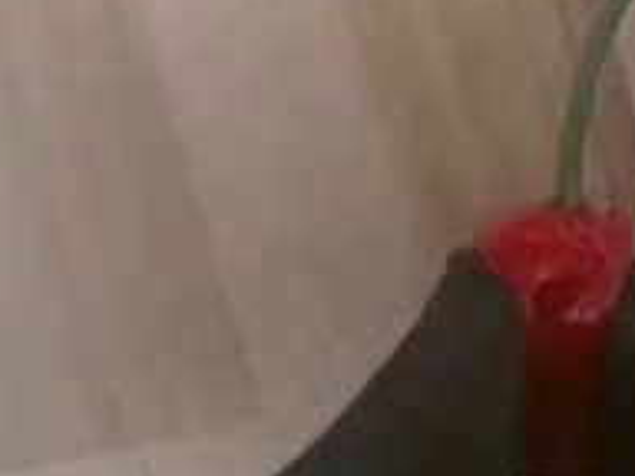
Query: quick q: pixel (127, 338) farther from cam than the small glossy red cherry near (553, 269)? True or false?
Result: true
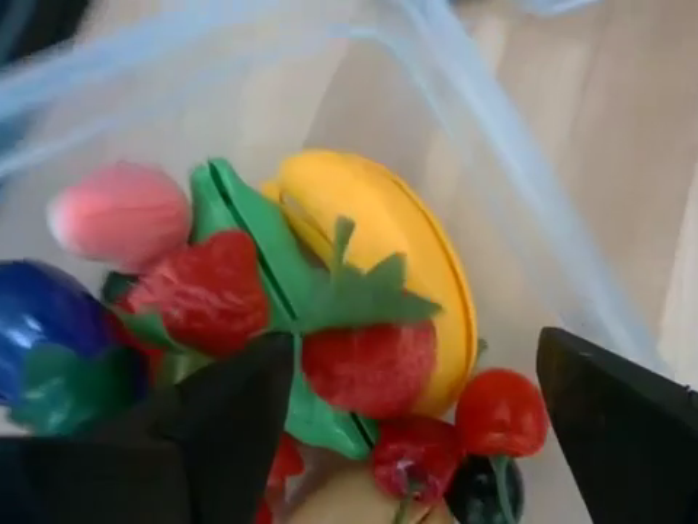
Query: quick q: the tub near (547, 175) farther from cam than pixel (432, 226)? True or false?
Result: true
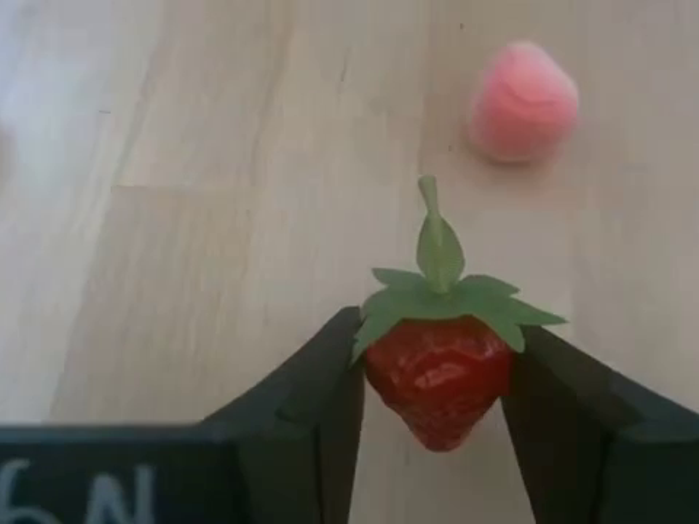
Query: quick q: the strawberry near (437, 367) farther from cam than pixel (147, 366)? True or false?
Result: false
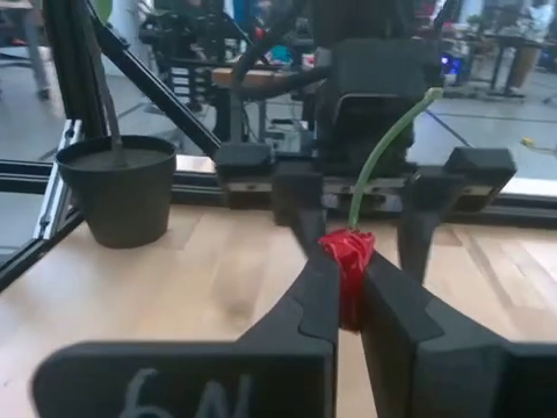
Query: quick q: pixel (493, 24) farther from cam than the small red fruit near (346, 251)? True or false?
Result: true
